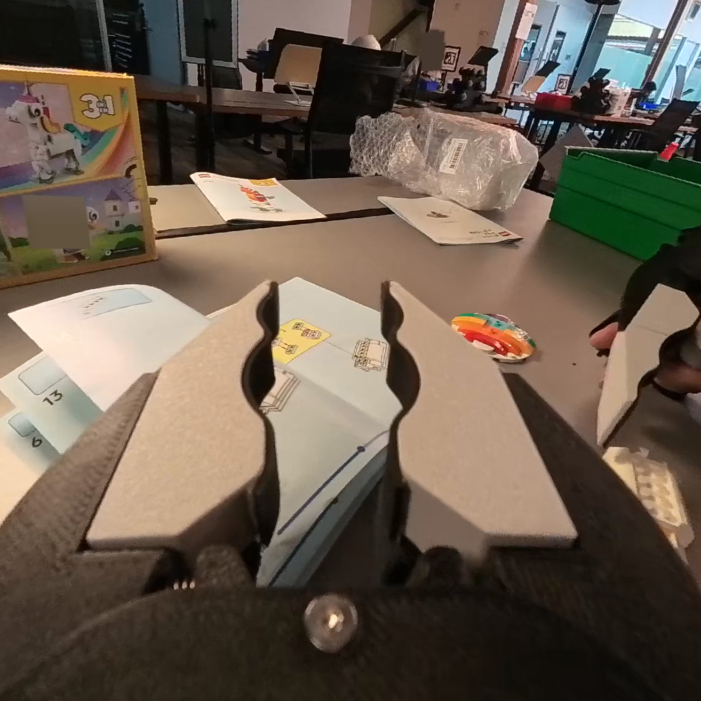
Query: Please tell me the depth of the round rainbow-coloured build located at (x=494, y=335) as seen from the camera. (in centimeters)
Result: approx. 33.3 centimeters
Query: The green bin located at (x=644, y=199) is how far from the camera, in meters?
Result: approx. 0.531 meters
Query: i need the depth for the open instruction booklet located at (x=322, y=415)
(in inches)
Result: approx. 7.6 inches
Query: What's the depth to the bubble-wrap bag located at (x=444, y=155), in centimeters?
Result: approx. 63.8 centimeters
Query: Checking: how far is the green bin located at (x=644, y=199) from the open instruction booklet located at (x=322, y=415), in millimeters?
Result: approx. 546 millimeters
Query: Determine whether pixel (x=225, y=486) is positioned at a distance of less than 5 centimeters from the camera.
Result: no
